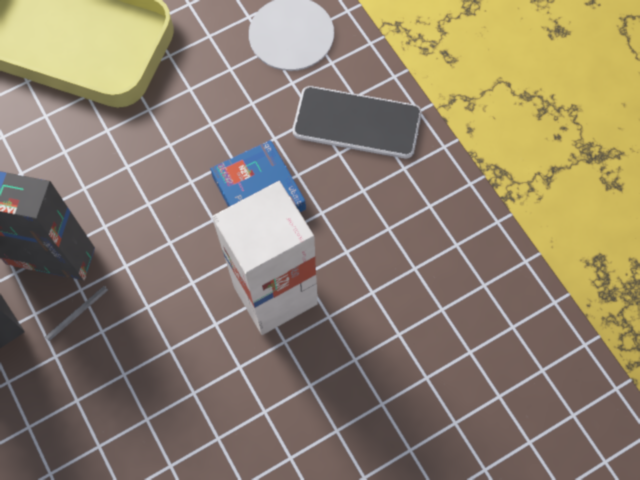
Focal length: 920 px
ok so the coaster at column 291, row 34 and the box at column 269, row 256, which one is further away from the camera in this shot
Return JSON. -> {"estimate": "coaster"}
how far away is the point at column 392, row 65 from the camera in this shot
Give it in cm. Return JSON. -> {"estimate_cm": 111.8}
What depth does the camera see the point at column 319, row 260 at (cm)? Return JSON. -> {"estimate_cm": 102.6}
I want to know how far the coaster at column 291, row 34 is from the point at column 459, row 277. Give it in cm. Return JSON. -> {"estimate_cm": 36.9}
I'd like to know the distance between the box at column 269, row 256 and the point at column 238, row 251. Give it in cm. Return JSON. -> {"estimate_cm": 2.8}
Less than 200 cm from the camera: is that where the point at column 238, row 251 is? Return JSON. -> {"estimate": true}
